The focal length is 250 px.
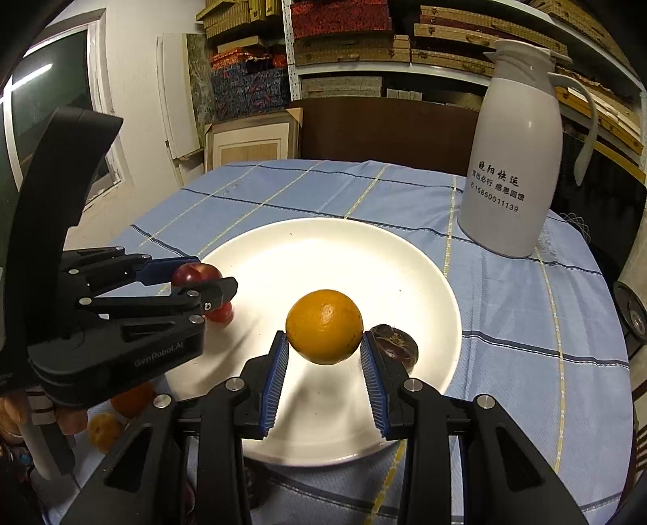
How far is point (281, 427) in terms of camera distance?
0.148 meters

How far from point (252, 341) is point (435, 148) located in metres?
1.041

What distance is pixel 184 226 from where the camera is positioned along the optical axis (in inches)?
15.23

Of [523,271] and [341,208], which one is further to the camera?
[341,208]

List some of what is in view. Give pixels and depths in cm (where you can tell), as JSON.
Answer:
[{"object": "small red fruit", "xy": [220, 313]}, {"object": "blue checked tablecloth", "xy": [526, 323], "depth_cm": 19.6}, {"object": "dark brown fruit", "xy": [398, 343], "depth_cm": 16.1}, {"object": "white thermos jug", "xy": [516, 162], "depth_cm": 20.4}, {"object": "orange", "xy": [324, 326], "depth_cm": 10.5}]

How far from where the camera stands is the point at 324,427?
0.147 m

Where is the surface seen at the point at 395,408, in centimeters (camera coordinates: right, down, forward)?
(2.2, 4.3, 6.9)

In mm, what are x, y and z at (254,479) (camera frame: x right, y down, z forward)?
(-44, 128, 111)

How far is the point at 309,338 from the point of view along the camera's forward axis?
0.345 ft

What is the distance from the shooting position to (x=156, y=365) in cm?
7.7

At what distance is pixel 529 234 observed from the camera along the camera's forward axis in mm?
246

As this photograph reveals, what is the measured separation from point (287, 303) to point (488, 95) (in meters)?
0.359

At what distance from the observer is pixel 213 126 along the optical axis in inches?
45.57

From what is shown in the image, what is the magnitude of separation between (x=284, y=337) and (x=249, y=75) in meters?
1.504

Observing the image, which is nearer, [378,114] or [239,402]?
[239,402]

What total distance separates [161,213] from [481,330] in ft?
1.940

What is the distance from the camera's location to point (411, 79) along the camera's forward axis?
78.7 centimetres

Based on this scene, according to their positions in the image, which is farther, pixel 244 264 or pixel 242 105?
pixel 242 105
